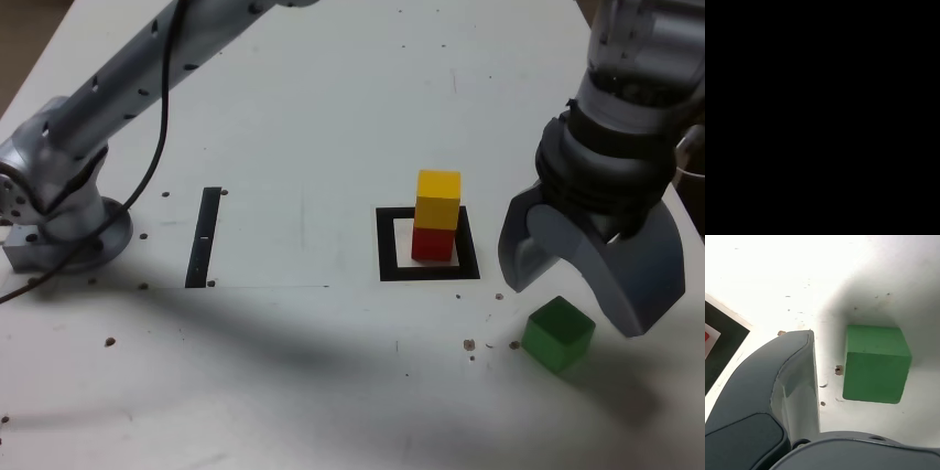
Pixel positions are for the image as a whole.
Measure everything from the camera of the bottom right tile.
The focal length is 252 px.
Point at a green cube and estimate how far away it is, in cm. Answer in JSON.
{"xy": [875, 363], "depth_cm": 15.8}
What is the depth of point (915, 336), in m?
0.187
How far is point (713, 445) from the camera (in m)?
0.067
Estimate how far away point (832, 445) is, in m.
0.060
